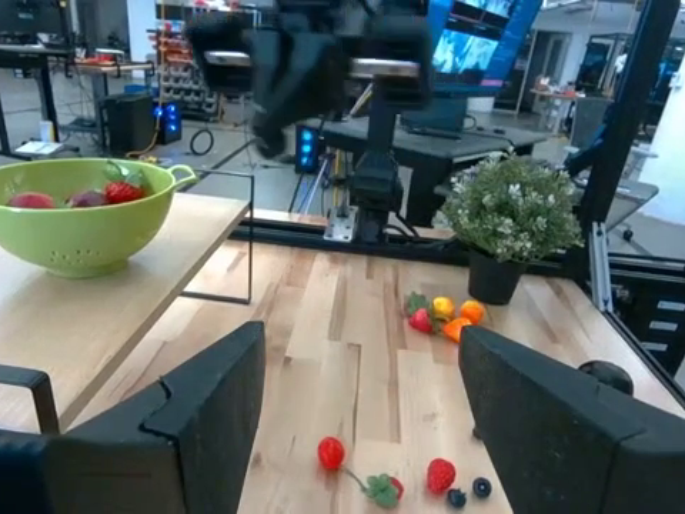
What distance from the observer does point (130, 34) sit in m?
3.94

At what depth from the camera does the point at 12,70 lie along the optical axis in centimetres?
351.1

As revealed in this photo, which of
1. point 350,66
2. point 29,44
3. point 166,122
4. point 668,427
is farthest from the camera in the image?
point 166,122

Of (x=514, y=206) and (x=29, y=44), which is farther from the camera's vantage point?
(x=29, y=44)

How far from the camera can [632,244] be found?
3185 millimetres

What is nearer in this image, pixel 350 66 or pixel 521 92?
pixel 350 66

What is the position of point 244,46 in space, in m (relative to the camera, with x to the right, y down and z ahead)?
(-0.074, -0.157, 0.343)

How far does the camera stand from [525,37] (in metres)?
1.45

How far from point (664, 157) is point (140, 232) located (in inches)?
163.78

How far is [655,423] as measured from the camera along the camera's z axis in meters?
0.06

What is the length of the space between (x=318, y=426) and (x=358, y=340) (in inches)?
6.01

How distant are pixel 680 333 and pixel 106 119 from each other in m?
3.74

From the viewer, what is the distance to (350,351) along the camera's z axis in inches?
21.28

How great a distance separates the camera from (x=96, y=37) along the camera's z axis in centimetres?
386.0

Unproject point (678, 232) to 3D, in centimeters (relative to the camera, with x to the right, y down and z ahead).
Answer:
(250.1, -18.4, 352.9)

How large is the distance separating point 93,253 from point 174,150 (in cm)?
373.1

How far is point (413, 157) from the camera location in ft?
3.54

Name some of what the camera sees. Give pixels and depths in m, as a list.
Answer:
- colander (69, 214): 0.297 m
